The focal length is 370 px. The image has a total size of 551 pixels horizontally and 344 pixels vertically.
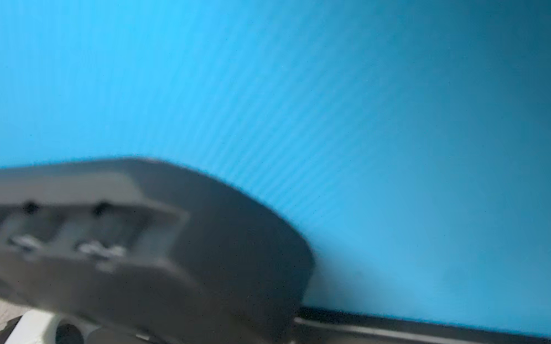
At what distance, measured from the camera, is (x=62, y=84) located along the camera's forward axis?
2.25 inches

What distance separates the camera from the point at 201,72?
4.9 centimetres

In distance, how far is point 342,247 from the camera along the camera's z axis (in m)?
0.068

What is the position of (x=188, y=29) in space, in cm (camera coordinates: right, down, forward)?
(-1.0, -1.5, 4.6)

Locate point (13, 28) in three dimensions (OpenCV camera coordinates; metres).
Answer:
(-0.032, -0.017, 0.054)

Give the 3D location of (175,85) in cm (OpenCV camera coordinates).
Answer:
(-1.2, -1.0, 5.2)

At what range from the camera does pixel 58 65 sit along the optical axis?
55 millimetres

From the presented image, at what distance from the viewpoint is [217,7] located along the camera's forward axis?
44mm

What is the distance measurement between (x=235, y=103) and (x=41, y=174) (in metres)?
0.037

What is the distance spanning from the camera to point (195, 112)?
5.4cm

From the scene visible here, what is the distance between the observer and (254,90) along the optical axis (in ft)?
0.159

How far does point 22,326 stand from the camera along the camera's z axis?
0.195 m

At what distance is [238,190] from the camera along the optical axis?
6.3cm
